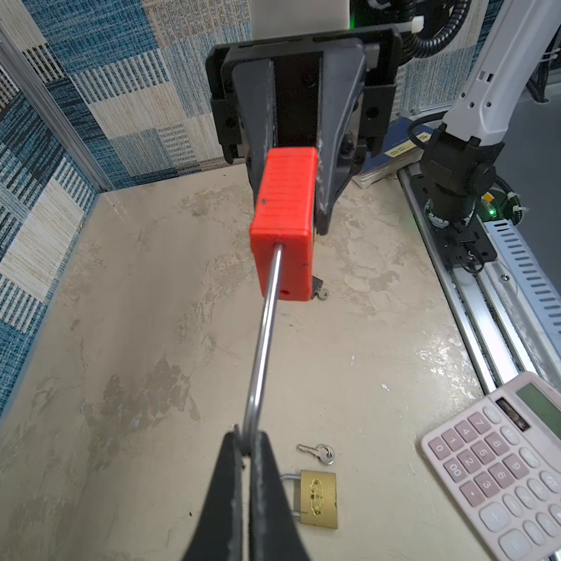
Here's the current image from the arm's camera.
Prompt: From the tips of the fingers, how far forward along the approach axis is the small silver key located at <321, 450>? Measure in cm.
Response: 18.9 centimetres

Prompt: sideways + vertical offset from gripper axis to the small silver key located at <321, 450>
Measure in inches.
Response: right 3.6 inches / down 10.6 inches

